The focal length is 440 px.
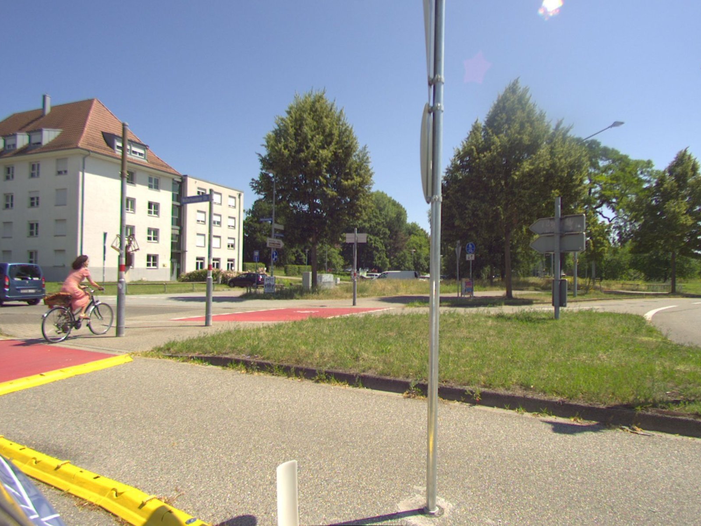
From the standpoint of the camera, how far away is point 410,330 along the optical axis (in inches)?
387

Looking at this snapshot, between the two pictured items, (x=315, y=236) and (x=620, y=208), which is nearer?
(x=315, y=236)

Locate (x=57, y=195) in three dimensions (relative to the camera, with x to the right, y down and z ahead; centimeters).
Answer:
(-2679, -597, 4068)

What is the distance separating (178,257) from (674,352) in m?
51.4

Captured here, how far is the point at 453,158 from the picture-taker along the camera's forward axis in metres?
2.64

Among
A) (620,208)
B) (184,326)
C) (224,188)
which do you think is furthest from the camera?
(224,188)

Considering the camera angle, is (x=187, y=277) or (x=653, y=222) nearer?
(x=653, y=222)

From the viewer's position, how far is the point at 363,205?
1050 inches

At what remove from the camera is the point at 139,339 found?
9.33m

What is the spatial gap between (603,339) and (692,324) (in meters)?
6.91

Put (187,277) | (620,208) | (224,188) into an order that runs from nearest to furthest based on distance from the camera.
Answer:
1. (620,208)
2. (187,277)
3. (224,188)

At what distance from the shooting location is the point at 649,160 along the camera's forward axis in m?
34.6

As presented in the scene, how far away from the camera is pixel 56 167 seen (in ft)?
134

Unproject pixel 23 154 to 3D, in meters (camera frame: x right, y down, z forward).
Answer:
(-30.93, -10.04, 42.18)

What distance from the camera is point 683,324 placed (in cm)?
1246

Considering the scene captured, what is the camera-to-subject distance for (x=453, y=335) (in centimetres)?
886

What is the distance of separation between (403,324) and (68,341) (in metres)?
7.41

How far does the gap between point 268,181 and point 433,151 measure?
78.4 feet

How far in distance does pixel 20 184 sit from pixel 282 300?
35.2 m

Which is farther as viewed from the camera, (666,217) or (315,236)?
(666,217)

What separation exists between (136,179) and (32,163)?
8801mm

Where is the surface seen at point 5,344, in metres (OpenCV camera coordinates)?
(-6.67, 1.53, 8.63)

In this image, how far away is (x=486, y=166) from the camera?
74.7 feet
